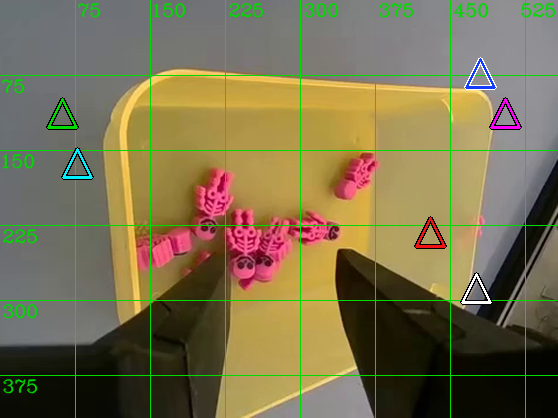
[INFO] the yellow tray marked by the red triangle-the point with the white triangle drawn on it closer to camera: The yellow tray marked by the red triangle.
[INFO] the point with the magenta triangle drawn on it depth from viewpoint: 336 mm.
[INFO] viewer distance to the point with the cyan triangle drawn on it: 149 mm.
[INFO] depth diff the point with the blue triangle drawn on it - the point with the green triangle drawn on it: 162 mm.
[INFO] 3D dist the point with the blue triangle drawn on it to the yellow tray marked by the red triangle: 153 mm.
